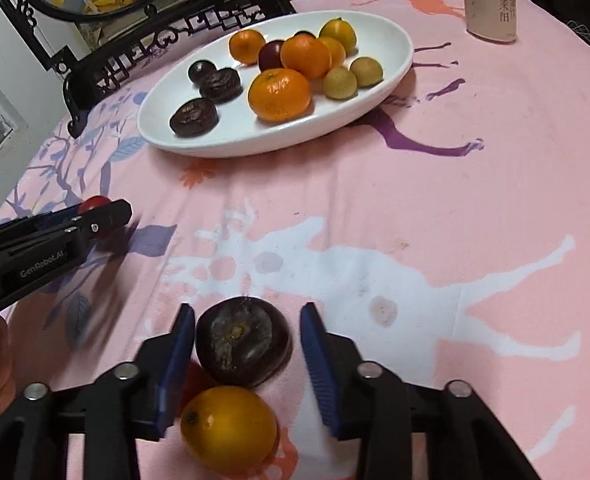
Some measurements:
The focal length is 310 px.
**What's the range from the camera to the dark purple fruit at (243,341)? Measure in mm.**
122mm

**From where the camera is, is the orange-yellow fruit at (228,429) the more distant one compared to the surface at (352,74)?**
Nope

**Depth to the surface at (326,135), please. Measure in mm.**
207mm

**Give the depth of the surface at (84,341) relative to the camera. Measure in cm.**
16.2cm

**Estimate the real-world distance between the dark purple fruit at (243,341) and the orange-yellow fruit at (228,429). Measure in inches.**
1.5in

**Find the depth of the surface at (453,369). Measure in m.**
0.111m

